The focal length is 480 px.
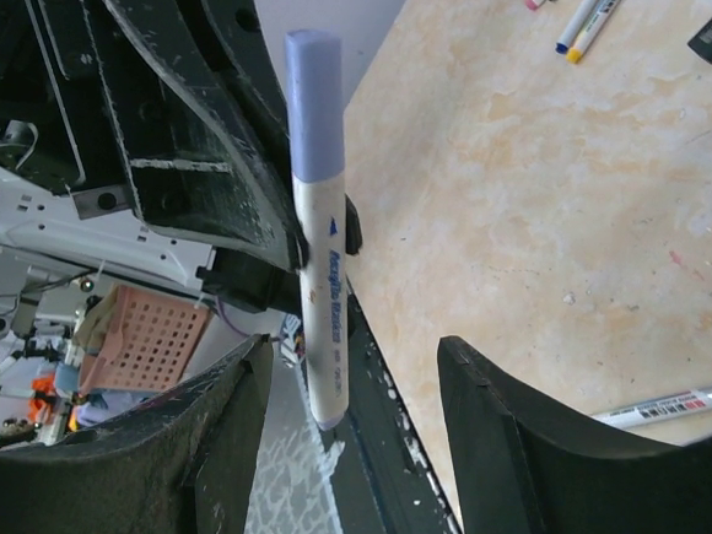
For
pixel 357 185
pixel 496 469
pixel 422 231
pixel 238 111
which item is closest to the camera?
pixel 496 469

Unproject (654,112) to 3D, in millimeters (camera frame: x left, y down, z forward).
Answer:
(-190, -98, 299)

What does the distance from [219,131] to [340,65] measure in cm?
4.3

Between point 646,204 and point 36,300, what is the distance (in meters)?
0.926

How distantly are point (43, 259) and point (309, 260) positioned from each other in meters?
0.815

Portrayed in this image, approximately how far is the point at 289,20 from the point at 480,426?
0.729m

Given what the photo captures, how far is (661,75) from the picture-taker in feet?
0.993

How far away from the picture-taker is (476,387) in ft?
0.327

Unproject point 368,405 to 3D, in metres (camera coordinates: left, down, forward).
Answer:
(-0.012, 0.131, 0.453)

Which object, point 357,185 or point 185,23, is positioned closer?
point 185,23

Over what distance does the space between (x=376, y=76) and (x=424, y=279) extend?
0.358 metres

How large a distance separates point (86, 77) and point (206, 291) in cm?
37.1

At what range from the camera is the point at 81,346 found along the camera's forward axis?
34.96 inches

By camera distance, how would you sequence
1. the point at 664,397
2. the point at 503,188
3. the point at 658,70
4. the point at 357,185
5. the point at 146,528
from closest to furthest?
the point at 146,528 → the point at 664,397 → the point at 658,70 → the point at 503,188 → the point at 357,185

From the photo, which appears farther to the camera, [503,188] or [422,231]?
[422,231]

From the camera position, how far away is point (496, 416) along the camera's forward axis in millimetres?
86

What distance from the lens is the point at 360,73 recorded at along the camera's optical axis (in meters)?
0.766

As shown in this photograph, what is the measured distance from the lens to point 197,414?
0.084 meters

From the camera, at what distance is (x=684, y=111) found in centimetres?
28.3

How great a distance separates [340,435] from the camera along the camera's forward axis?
1.547 ft

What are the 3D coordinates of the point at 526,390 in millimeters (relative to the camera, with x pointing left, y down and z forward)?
(-34, 25, 95)

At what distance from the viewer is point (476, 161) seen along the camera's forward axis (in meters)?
0.433

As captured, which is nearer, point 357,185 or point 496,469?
point 496,469
